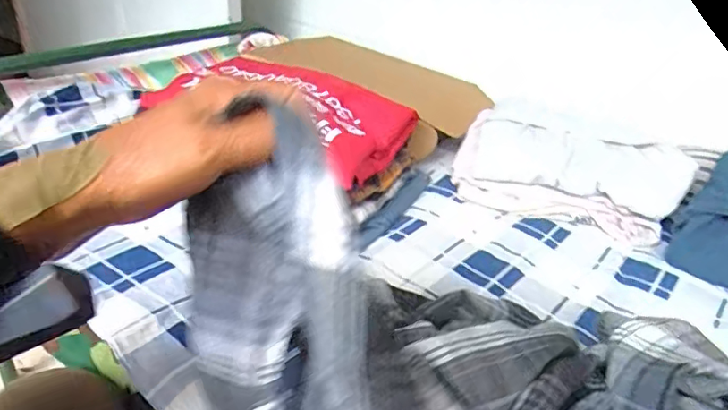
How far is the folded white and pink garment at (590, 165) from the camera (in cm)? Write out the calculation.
Endpoints: (463, 139), (683, 198)
Actual span ≈ 34.7 cm
Span in the image = sqrt((683 - 463)^2 + (198 - 139)^2) = 228 px
Focal length ≈ 540 px
Distance = focal length * actual span / span in the image = 540 * 34.7 / 228 = 82.2 cm
